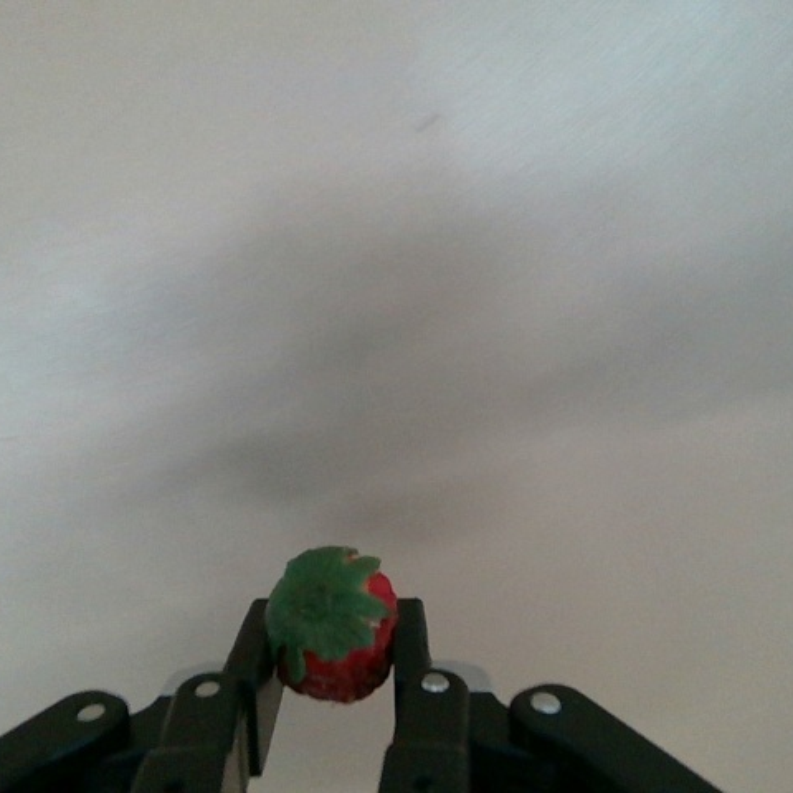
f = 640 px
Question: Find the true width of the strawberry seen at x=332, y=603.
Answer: 2.9cm

